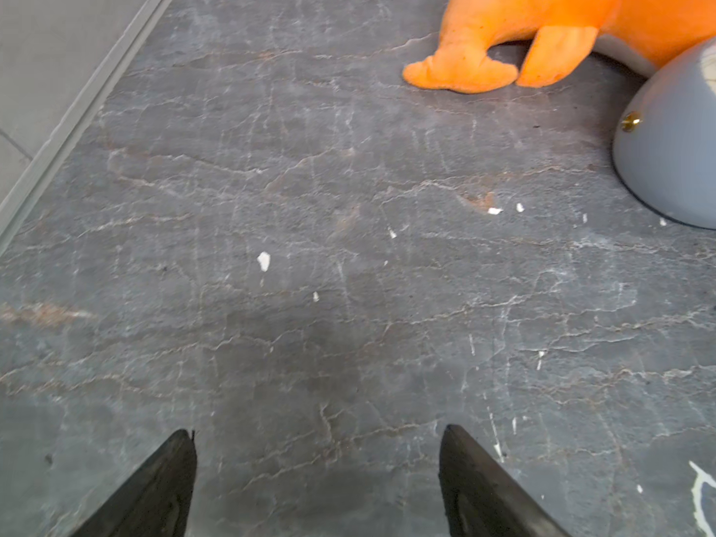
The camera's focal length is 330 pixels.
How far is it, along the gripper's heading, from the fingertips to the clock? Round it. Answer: Approximately 9cm
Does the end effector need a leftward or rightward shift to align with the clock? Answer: Right
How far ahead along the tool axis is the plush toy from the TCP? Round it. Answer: Approximately 16cm
